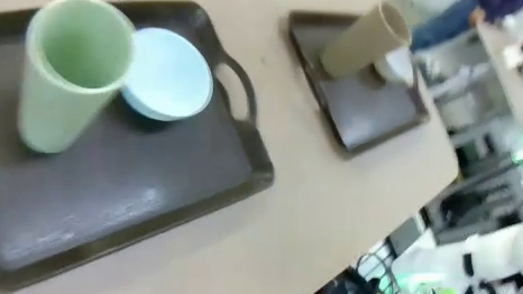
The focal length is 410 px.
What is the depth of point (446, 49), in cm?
284.1
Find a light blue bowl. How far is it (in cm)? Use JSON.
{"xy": [170, 82], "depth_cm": 43.8}
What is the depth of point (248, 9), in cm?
65.3
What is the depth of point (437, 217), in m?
2.605
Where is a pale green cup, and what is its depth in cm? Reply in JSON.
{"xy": [80, 48], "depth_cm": 32.0}
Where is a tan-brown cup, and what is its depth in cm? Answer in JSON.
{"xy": [379, 31], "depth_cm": 65.1}
